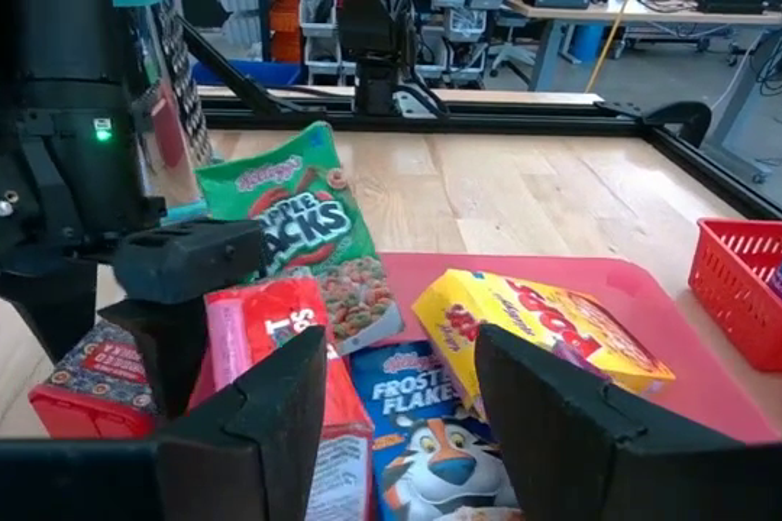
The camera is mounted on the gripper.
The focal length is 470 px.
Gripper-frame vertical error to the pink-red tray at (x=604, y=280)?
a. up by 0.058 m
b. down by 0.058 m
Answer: b.
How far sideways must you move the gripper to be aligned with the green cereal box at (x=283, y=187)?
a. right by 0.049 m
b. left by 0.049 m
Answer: b.
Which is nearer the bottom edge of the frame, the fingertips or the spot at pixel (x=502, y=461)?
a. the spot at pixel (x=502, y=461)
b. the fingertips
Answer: a.
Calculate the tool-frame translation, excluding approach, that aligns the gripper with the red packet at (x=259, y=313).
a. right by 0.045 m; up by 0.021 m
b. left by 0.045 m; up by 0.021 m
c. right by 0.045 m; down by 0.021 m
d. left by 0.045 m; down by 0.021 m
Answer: d.
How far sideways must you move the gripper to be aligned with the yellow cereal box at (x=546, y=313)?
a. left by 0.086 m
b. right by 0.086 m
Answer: b.
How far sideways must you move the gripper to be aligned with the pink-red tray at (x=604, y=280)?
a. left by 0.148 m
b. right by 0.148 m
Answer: b.
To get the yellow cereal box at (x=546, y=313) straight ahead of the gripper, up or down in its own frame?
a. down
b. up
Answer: a.
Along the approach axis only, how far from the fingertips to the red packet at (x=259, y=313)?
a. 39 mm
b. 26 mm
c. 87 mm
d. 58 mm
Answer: d.
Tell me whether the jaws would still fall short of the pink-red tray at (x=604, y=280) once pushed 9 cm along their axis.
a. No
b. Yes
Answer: b.
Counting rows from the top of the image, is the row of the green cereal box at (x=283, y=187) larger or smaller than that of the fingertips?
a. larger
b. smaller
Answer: b.
